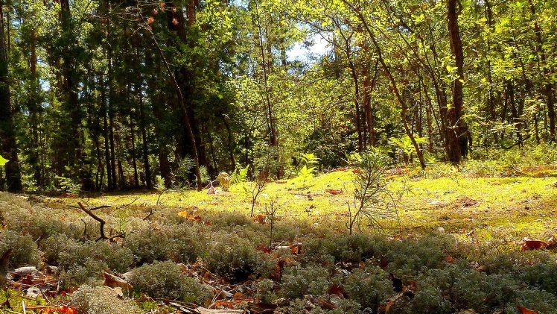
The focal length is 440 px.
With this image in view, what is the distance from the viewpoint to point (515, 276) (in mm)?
3242

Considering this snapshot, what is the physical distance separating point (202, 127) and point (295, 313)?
11.9m

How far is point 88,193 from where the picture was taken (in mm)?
11989

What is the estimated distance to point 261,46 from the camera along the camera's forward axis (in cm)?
1594

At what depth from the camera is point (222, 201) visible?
7.98 metres

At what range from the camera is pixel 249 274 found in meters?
3.71

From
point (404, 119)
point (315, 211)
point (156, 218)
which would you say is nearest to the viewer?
point (156, 218)

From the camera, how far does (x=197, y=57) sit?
12.3 meters

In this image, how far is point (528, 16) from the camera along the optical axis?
13.3 metres

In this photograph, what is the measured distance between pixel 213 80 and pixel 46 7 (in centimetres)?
917

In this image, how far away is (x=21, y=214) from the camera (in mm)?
4188

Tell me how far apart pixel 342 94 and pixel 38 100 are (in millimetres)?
11620

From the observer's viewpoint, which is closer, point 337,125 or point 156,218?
point 156,218

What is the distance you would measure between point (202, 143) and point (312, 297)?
10.3m

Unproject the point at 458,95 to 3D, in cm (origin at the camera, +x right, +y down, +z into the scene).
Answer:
(421, -142, 1053)

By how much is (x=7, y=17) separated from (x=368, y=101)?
16.3 metres

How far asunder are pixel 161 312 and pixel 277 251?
155 cm

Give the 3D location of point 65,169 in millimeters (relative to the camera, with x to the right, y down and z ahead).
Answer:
(-7696, 470, 15757)

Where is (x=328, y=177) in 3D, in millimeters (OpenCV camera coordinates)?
(1297, 563, 11670)

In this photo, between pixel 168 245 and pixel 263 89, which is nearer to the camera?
pixel 168 245

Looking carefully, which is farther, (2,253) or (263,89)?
(263,89)

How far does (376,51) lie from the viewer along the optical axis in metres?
11.9

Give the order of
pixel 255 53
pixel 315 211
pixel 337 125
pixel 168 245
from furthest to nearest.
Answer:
pixel 337 125
pixel 255 53
pixel 315 211
pixel 168 245
